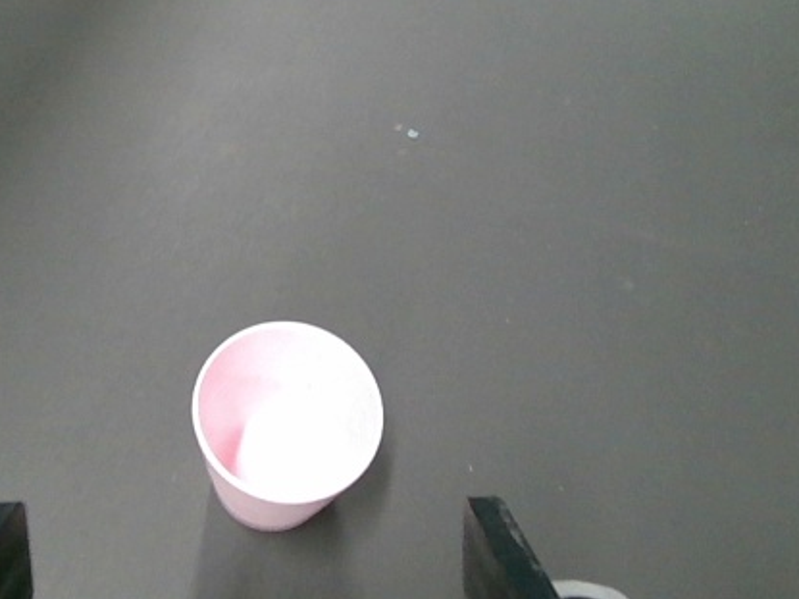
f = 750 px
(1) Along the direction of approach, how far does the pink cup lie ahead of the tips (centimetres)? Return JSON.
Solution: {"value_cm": 20.3}
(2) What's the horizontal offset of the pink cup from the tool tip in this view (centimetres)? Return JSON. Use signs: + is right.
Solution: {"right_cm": 0.5}
